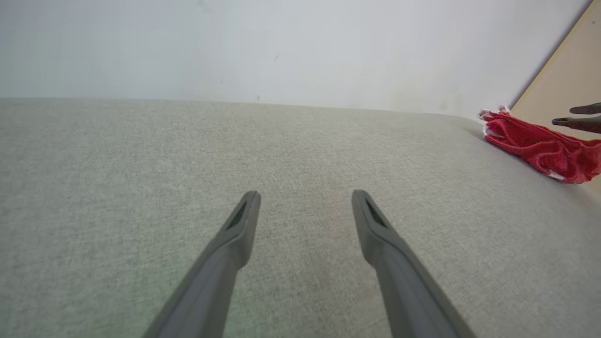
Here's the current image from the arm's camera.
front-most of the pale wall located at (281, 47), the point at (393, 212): point at (393, 212)
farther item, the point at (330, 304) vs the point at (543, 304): point at (543, 304)
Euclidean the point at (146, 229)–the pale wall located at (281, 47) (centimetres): 50.5
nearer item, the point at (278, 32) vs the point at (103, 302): point at (103, 302)
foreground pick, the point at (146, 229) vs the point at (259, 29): point at (146, 229)
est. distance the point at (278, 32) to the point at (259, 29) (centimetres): 4.3
